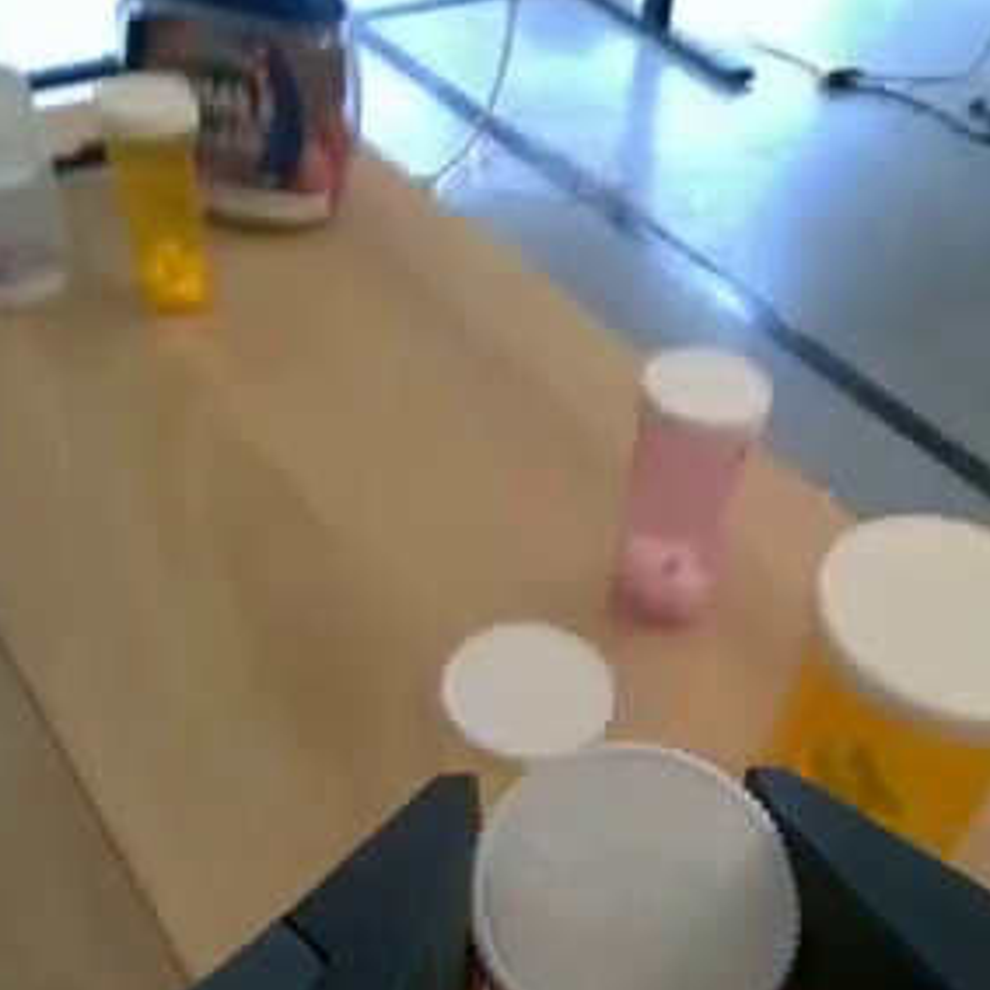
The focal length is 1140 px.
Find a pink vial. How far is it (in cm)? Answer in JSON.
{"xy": [694, 484], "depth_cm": 23.4}
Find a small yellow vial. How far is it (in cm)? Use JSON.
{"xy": [159, 197], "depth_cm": 31.4}
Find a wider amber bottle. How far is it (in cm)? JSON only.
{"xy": [939, 694], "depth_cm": 17.1}
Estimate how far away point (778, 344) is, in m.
2.12
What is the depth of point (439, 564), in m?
0.27
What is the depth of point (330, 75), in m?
0.34
